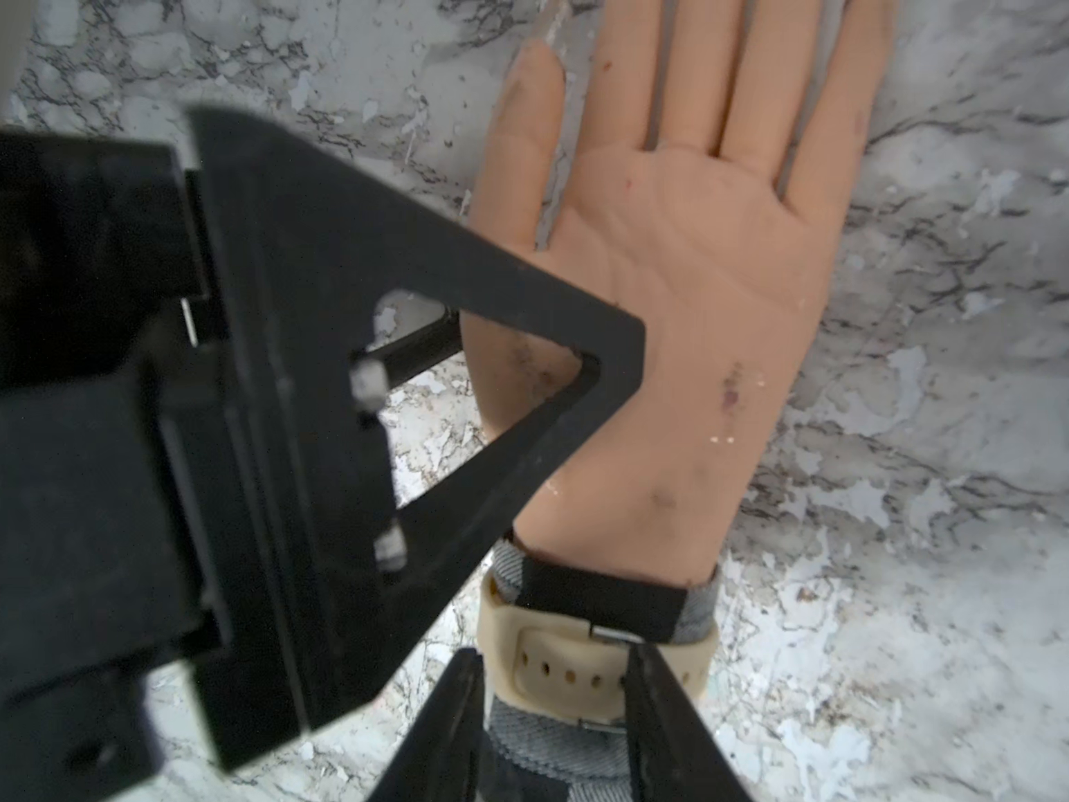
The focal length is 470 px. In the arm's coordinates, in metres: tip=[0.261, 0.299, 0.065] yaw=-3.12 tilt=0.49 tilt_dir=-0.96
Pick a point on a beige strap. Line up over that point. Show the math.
Beige strap: at (564, 673)
Where the gripper would land: (596, 566)
Offset right in the picture ≈ 0.003 m
Offset up in the picture ≈ -0.002 m
Picture right, in the arm's axes = (cos(yaw), sin(yaw)) = (cos(-3.12), sin(-3.12)) = (-1.000, -0.022)
Picture up, in the arm's axes = (-sin(yaw), cos(yaw)) = (0.022, -1.000)
Move = offset right * picture right + offset up * picture up = 0.003 * (-1.000, -0.022) + (-0.002) * (0.022, -1.000) = (-0.003, 0.002) m
New position = tip + move = (0.261, 0.299) + (-0.003, 0.002) = (0.258, 0.301) m
Distance to move = sqrt((-0.003)^2 + 0.002^2) = 0.004 m
Lined up to begin with (within 0.02 m)? 0.004 < 0.02, so yes
